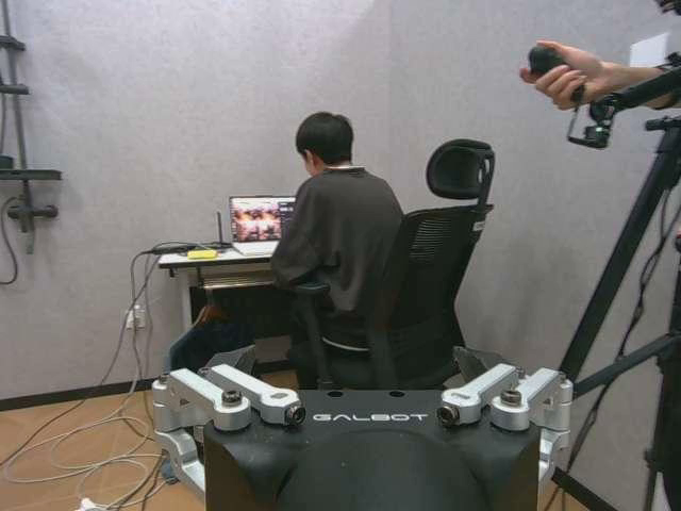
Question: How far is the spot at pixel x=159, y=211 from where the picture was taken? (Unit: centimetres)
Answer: 208.2 centimetres

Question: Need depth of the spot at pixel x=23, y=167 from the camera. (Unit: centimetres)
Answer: 183.5 centimetres

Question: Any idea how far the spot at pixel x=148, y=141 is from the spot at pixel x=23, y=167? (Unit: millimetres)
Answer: 536 millimetres

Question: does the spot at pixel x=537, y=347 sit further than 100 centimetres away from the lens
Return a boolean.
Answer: True

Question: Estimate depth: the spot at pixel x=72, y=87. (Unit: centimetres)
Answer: 189.7 centimetres

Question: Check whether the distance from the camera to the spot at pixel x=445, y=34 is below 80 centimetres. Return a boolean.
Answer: False

